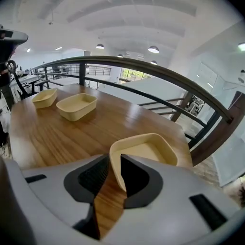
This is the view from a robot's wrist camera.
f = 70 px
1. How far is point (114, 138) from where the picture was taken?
22.0 centimeters.
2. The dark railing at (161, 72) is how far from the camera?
40.9 centimeters.
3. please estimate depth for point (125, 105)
42.9 centimeters.
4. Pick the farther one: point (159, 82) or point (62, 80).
Point (62, 80).
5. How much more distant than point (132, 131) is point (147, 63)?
14.9 centimeters.
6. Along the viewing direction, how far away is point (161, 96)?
193.2 centimeters.
